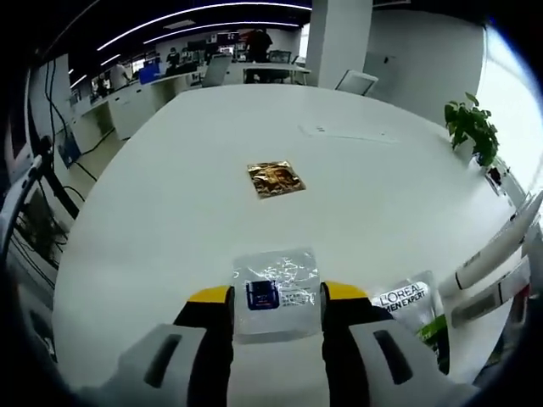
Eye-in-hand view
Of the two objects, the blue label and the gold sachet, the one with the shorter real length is the blue label.
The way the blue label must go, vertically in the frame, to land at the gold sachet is up.
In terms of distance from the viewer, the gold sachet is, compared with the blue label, farther.
